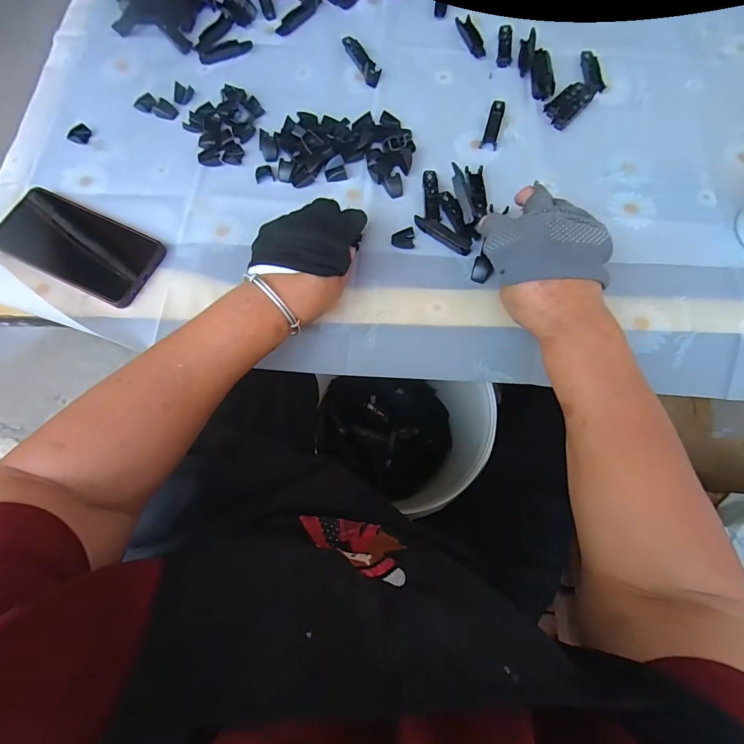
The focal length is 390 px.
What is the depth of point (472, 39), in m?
0.480
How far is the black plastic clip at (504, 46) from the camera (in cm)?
47.3
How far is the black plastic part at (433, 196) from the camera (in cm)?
41.0
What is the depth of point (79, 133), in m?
0.438
